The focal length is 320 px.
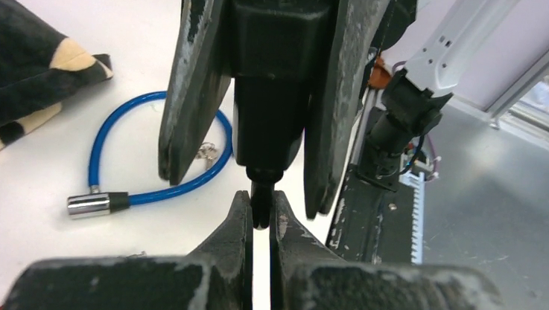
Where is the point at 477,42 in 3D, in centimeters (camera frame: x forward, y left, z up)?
(39.6, -24.8, 13.9)

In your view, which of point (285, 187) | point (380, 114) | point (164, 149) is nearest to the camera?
point (164, 149)

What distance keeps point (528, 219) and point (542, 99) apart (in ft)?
1.80

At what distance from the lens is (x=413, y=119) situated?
46.9 centimetres

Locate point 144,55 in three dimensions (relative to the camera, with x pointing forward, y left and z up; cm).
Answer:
(55.6, 22.7, 17.4)

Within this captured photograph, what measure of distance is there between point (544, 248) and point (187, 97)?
66.3cm

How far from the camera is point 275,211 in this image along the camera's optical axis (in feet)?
0.36

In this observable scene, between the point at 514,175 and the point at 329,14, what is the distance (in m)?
0.72

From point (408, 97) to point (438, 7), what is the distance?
0.35 meters

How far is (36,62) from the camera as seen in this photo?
0.36 m

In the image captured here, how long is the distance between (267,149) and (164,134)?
1.29 inches

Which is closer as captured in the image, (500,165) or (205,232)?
(205,232)

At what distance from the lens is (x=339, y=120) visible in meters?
0.07

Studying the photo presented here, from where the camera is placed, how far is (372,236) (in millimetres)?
441

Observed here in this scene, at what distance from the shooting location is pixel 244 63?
77mm

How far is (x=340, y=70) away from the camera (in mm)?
75

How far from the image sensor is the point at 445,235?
0.48m

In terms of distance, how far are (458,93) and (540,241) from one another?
0.38 meters

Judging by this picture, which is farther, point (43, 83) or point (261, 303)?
point (43, 83)

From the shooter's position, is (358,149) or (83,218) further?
(358,149)

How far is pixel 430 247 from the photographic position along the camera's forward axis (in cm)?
45.9

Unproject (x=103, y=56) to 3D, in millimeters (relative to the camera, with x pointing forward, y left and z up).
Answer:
(504, 273, 156)

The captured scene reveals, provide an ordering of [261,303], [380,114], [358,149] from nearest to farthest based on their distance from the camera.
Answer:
[261,303] < [358,149] < [380,114]
